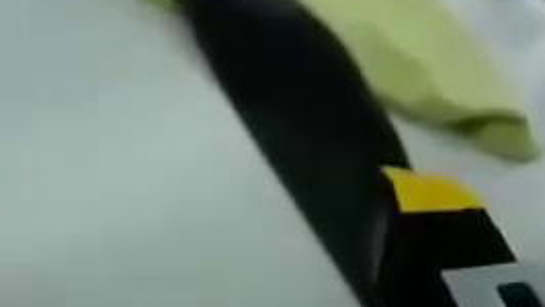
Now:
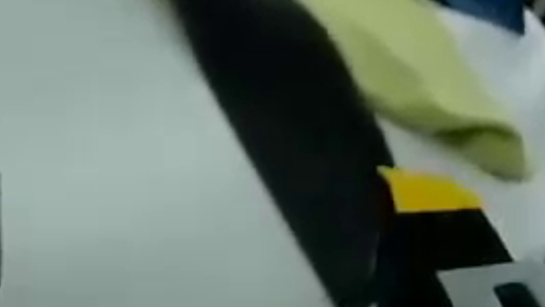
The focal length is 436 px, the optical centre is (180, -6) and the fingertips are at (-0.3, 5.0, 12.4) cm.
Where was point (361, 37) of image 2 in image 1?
[368, 35]
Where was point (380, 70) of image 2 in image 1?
[388, 67]
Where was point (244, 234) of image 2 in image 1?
[254, 234]
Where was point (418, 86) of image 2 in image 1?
[427, 80]
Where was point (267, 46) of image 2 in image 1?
[275, 52]
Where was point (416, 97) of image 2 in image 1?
[425, 91]
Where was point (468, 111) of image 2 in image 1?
[475, 102]
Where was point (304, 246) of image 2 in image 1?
[318, 243]
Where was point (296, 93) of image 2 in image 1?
[306, 95]
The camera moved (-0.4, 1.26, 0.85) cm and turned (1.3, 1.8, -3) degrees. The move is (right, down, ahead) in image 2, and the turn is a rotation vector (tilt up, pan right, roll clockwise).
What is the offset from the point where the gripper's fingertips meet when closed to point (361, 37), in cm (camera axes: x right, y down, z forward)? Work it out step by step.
Same point in image 1: (368, 35)
Lens distortion: significant, but it mostly cancels in the depth
Without the rotation = (368, 35) rotated by (-1.3, -1.8, 3) degrees = (350, 54)
Disparity in y = 54 - 37 = 17 px
Pixels from centre = 54 - (-6) = 60 px
Depth = (focal length * move down - pixels from centre * move ahead) / disparity = (436 * 1.26 - 60 * 0.85) / 17 = (549.36 - 51) / 17 = 498.36 / 17 = 29.3 cm
Right of the camera: about 13.0 cm
Down from the camera: about 3.1 cm
From the fingertips = (right, down, depth) - fingertips = (13.0, 3.1, 29.3) - (-0.3, 5.0, 12.4) = (13.3, -1.9, 16.9) cm
Between the fingers? no
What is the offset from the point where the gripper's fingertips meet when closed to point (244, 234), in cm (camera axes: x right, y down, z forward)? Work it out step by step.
Same point in image 1: (254, 234)
Lens distortion: too large to triangulate
Estimated depth: about 17.3 cm
Right of the camera: about 2.9 cm
Down from the camera: about 10.8 cm
From the fingertips = (right, down, depth) - fingertips = (2.9, 10.8, 17.3) - (-0.3, 5.0, 12.4) = (3.2, 5.8, 4.9) cm
Between the fingers? no
